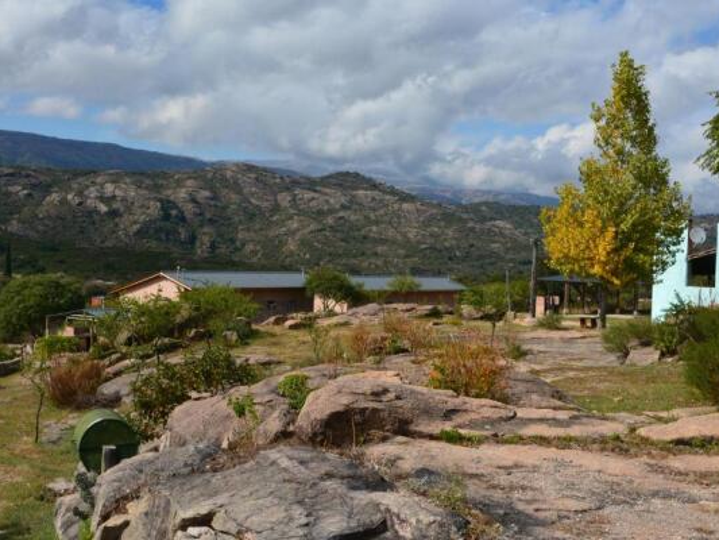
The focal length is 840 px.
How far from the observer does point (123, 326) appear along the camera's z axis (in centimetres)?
2875

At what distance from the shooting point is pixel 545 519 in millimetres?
5793

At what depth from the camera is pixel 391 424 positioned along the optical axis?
28.8 ft

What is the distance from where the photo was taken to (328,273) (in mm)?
54294

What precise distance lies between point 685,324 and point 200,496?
45.4 ft

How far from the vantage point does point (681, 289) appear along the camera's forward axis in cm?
3067

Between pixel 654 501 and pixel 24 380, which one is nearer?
pixel 654 501

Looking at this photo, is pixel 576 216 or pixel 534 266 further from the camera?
pixel 534 266

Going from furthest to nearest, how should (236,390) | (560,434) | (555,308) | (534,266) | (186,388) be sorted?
(555,308)
(534,266)
(186,388)
(236,390)
(560,434)

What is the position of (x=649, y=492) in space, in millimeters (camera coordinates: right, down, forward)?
(2304, 1763, 6624)

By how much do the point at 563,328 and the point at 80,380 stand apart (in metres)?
15.8

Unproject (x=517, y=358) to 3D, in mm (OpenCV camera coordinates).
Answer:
(3673, 2056, 19417)

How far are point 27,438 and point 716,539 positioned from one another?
18064 mm

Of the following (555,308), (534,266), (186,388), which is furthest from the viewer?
(555,308)

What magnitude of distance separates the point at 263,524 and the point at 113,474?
3.16 metres

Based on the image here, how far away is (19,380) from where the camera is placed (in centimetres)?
3461

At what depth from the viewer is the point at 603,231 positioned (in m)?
22.9

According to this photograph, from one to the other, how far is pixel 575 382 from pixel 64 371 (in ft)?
52.3

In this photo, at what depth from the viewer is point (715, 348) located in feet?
35.2

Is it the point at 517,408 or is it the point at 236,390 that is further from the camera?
the point at 236,390

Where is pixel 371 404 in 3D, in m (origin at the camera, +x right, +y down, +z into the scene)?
(0.13, 1.41, 8.75)

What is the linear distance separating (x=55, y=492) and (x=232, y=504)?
779cm

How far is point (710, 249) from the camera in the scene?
3111 centimetres
